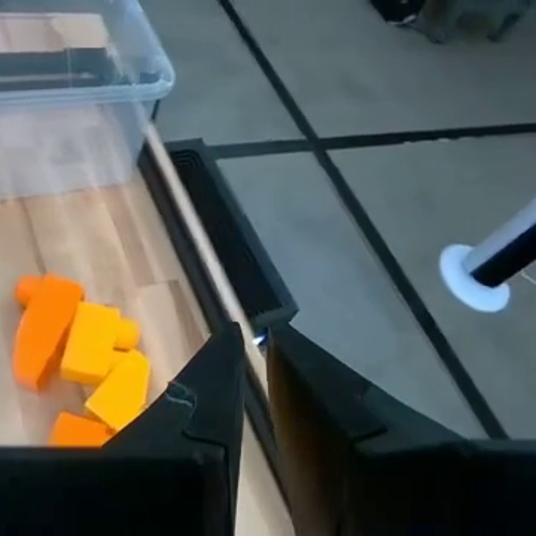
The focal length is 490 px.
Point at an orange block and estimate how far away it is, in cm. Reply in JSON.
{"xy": [57, 297], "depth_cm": 42.9}
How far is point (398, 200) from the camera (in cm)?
199.9
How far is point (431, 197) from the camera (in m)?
2.067
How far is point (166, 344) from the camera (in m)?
0.465
